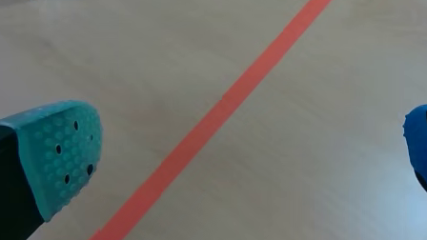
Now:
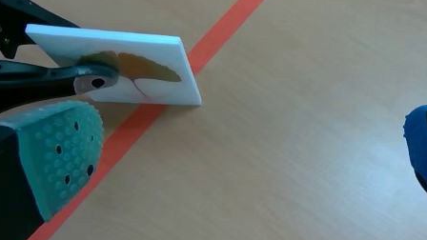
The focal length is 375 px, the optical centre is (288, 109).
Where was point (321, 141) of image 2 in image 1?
[354, 171]
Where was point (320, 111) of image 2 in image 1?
[353, 142]
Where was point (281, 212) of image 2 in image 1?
out of view
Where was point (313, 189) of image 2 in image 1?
[346, 218]
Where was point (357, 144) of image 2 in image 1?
[390, 174]
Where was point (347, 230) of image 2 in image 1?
out of view
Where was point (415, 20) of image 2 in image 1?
out of view
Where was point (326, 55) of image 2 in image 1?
[358, 88]
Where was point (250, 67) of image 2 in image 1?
[285, 101]
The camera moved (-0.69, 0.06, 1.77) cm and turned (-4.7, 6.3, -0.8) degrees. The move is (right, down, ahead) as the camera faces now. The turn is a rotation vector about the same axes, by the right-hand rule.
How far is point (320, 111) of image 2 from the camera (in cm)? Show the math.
Match in image 1: (353, 142)
Lens distortion: small
With the camera's turn undone = (353, 142) rotated by (4.7, -6.3, 0.8) degrees = (311, 112)
Shift in x = 311 - 320 = -9 px, too small to triangulate
Depth ≈ 32.1 cm
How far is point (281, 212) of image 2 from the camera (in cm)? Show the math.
Match in image 1: out of view, so can't triangulate
Depth ≈ 28.6 cm
